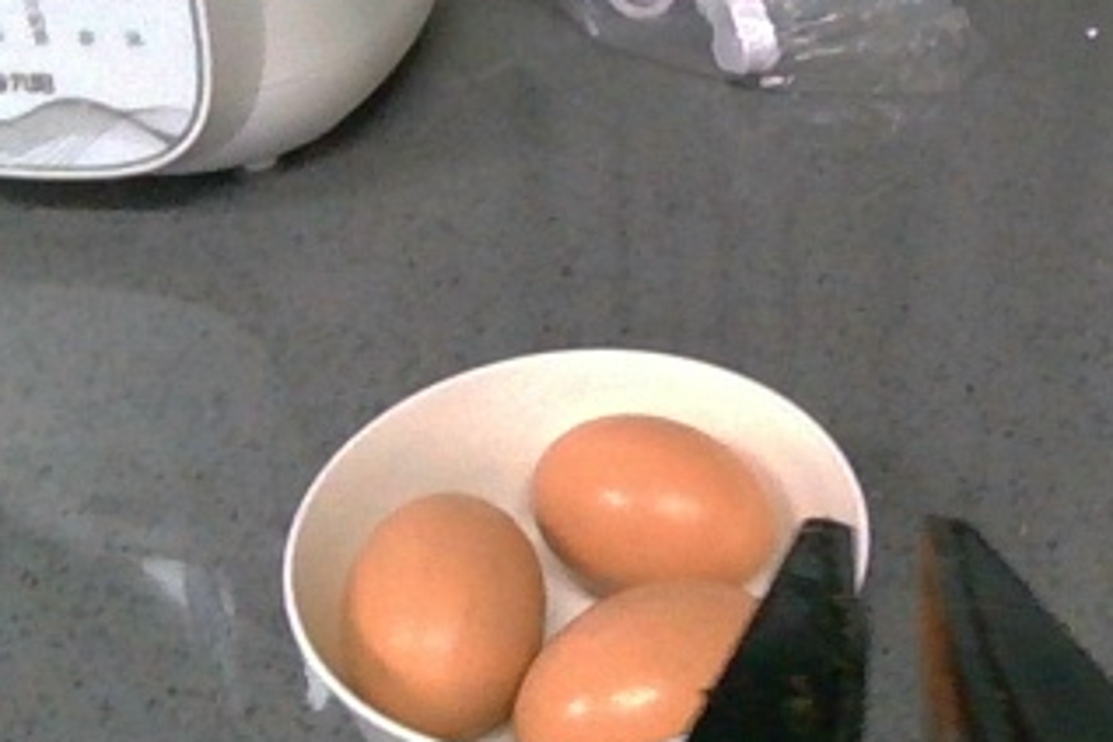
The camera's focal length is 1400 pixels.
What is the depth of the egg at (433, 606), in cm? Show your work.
Actual size ≈ 4.2 cm
Opposite edges: (350, 568), (534, 654)
Apparent size = √((534 − 350)² + (654 − 568)²) = 203 px
Distance from the camera = focal length × actual size / apparent size = 1400 × 4.2 / 203 = 29.0 cm
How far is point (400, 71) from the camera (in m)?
0.583
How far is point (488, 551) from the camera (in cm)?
28.8
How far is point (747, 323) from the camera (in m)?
0.432
